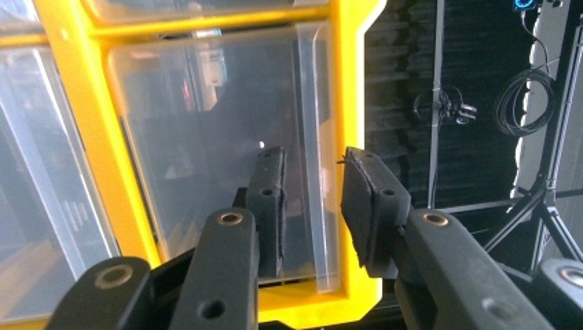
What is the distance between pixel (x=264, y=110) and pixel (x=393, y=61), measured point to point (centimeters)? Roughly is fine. 192 cm
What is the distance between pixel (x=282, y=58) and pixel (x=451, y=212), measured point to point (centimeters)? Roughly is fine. 229 cm
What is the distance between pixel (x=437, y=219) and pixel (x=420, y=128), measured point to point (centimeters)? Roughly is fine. 201 cm
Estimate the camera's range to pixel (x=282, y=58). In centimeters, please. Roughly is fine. 9 cm
